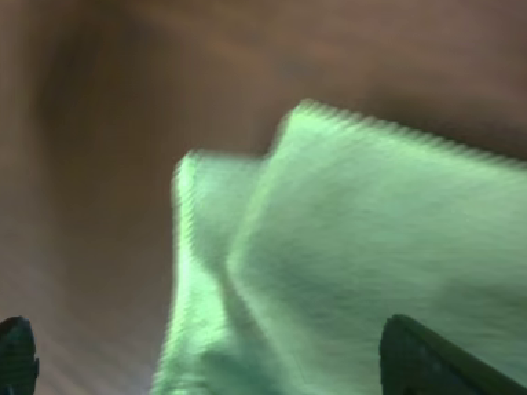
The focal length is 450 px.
hand lateral shift for the lime-green cloth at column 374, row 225 = right by 6.7 cm
the lime-green cloth distance from lens = 17.4 cm
